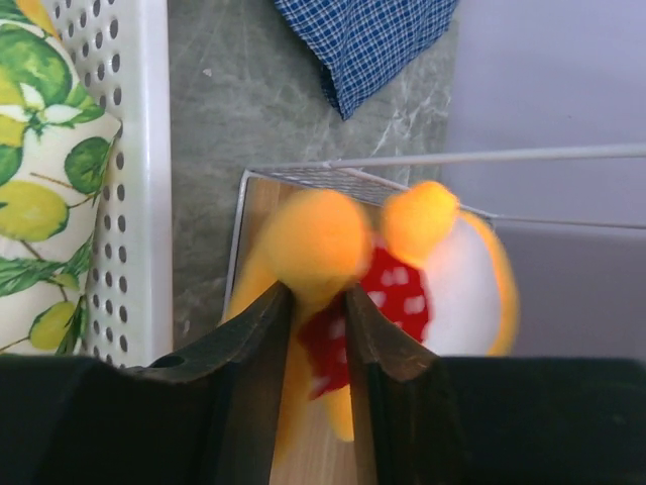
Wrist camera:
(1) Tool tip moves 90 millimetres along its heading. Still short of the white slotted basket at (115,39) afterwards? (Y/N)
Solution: N.
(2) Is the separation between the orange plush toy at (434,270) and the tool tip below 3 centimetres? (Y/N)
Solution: N.
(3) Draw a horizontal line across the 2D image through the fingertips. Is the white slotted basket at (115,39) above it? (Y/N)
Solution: Y.
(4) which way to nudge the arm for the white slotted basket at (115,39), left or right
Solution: Left.
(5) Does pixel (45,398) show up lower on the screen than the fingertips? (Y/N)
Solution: Y.
